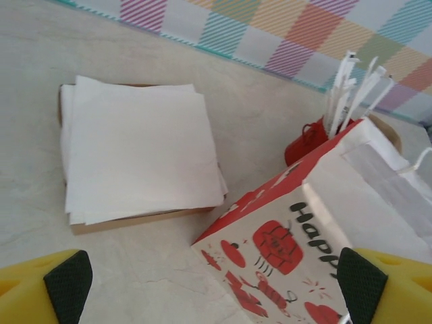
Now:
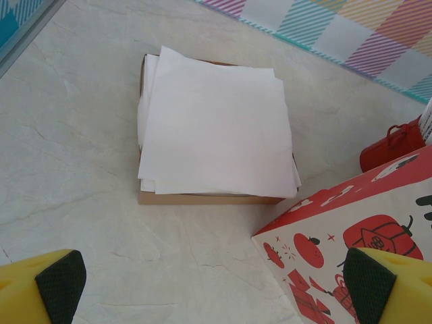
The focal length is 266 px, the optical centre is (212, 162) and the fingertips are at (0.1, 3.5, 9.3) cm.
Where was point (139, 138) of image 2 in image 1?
[64, 171]
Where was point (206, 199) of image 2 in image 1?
[139, 219]
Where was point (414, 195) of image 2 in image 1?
[287, 203]
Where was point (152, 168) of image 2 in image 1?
[79, 200]
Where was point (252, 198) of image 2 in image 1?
[183, 211]
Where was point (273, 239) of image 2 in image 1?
[206, 246]
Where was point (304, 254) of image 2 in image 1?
[231, 257]
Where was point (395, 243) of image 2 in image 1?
[285, 242]
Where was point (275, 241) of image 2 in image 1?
[209, 248]
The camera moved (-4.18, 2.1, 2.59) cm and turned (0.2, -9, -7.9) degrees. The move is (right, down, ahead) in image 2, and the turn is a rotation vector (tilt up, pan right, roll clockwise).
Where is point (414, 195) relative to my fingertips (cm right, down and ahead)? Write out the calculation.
Same point in image 1: (287, 203)
Lens distortion: small
With the camera's turn undone = (287, 203) rotated by (-0.2, 9, 7.9) degrees = (328, 220)
Parallax in x = 328 − 414 = -86 px
Pixels from centre = 328 − 212 = 116 px
Depth = (focal length × move right − pixels from centre × move ahead) / parallax = (266 × (-4.18) − 116 × 2.59) / (-86) = (-1111.88 − 300.44) / (-86) = -1412.32 / (-86) = 16.4 cm
Right of the camera = (x − centre x) × depth / focal length = (414 − 212) × 16.4 / 266 = 12.5 cm
Down from the camera = (y − centre y) × depth / focal length = (195 − 162) × 16.4 / 266 = 2.0 cm
Offset = (right, down, depth) − fingertips = (12.5, 2.0, 16.4) − (0.1, 3.5, 9.3) = (12.4, -1.5, 7.1) cm
Is that point where the fingertips would close? no
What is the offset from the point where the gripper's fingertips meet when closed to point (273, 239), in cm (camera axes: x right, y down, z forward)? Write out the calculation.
Same point in image 1: (206, 246)
Lens distortion: small
With the camera's turn undone = (206, 246) rotated by (-0.2, 9, 7.9) degrees = (236, 249)
Parallax in x = 236 − 273 = -37 px
Pixels from centre = 236 − 212 = 24 px
Depth = (focal length × move right − pixels from centre × move ahead) / parallax = (266 × (-4.18) − 24 × 2.59) / (-37) = (-1111.88 − 62.16) / (-37) = -1174.04 / (-37) = 31.7 cm
Right of the camera = (x − centre x) × depth / focal length = (273 − 212) × 31.7 / 266 = 7.3 cm
Down from the camera = (y − centre y) × depth / focal length = (239 − 162) × 31.7 / 266 = 9.2 cm
Offset = (right, down, depth) − fingertips = (7.3, 9.2, 31.7) − (0.1, 3.5, 9.3) = (7.2, 5.7, 22.4) cm
Is that point where the fingertips would close? no
